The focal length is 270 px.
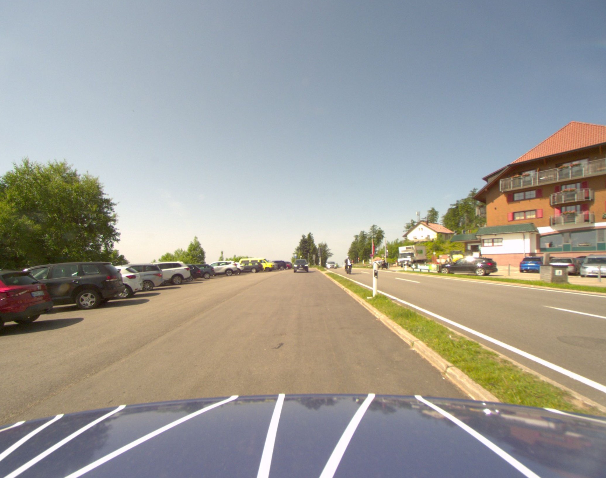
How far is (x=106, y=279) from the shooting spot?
349 inches

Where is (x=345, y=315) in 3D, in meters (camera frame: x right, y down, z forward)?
(1.16, 2.23, 7.57)

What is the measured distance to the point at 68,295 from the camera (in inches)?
325

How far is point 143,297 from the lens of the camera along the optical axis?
12202mm

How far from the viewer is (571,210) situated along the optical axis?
43.9 meters

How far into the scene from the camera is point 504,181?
44.3m

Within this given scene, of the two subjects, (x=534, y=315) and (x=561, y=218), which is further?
(x=561, y=218)

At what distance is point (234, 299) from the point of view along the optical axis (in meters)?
10.8

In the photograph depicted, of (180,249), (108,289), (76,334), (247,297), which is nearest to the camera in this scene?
(76,334)

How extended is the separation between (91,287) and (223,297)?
478cm

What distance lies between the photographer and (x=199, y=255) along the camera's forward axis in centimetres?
3325

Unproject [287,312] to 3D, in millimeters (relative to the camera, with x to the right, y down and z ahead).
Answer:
(-523, 2326, 8069)

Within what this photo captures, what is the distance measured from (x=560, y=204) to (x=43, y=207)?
5598 cm

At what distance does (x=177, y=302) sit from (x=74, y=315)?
3.39 meters

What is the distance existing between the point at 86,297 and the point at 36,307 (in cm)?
251

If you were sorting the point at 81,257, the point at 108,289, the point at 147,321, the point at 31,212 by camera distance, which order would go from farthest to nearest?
1. the point at 31,212
2. the point at 81,257
3. the point at 108,289
4. the point at 147,321

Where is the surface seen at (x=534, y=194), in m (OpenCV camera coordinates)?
(33.03, -6.04, 42.09)

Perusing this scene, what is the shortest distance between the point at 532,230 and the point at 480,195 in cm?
874

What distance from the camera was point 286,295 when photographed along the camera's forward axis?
12.1 meters

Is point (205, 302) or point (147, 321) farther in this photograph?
point (205, 302)

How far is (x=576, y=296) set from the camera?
10.9m

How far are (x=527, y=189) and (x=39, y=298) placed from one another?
5374 centimetres
